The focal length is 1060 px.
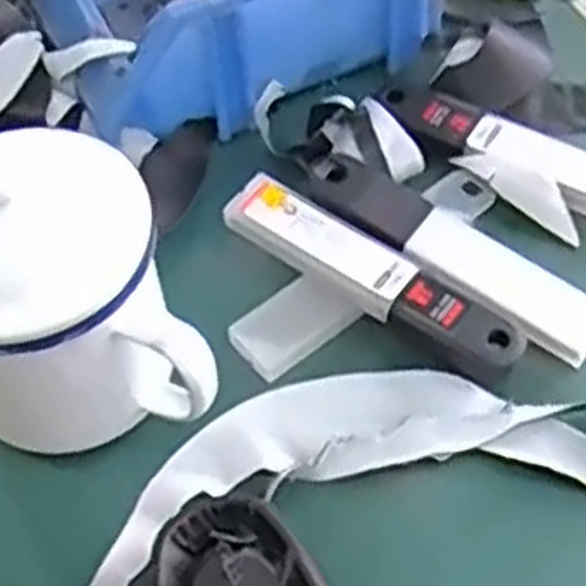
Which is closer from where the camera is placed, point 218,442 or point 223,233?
point 218,442

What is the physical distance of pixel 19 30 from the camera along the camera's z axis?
1.506 feet

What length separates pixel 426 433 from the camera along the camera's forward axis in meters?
0.38

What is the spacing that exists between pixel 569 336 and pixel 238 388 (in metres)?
0.13

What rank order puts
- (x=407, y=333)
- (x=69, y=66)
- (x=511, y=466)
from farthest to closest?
1. (x=69, y=66)
2. (x=407, y=333)
3. (x=511, y=466)

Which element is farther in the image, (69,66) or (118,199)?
(69,66)

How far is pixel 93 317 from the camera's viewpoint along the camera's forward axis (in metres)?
0.32

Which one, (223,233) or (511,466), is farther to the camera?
(223,233)

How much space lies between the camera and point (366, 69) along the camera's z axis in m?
0.50

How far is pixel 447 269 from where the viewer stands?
0.41 m

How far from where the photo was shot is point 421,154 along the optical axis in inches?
17.81

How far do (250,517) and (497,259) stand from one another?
0.493 feet

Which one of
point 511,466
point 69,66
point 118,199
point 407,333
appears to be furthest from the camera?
point 69,66

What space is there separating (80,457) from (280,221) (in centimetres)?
11.9

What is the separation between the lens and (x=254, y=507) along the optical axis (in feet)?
1.10

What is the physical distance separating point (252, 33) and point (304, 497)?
19.8cm

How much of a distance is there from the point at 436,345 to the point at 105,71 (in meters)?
0.18

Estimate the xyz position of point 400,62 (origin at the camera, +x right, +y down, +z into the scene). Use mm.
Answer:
(50, -108, 497)

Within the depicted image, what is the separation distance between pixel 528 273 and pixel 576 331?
0.03 metres

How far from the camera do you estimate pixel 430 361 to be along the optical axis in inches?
15.91

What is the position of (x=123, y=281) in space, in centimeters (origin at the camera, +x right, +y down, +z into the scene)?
(-5.3, -0.3, 33.0)

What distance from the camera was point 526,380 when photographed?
0.39m

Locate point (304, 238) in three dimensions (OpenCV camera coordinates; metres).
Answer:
(0.004, -0.021, 0.417)
